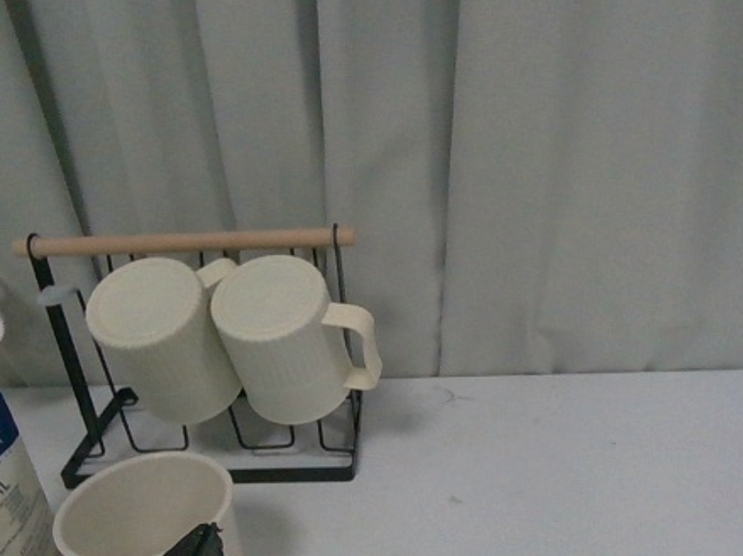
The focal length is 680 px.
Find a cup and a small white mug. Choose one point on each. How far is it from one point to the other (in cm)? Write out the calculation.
Cup: pixel (280, 325), depth: about 41.2 cm
Small white mug: pixel (148, 313), depth: about 41.8 cm
Offset across the image: about 8.4 cm
Depth offset = 41.8 - 41.2 = 0.6 cm
Straight-line distance = sqrt(offset across the image^2 + depth offset^2) = sqrt(8.4^2 + 0.6^2) = 8.4 cm
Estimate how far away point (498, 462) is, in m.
0.524
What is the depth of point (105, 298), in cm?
42.7
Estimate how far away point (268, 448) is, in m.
0.532
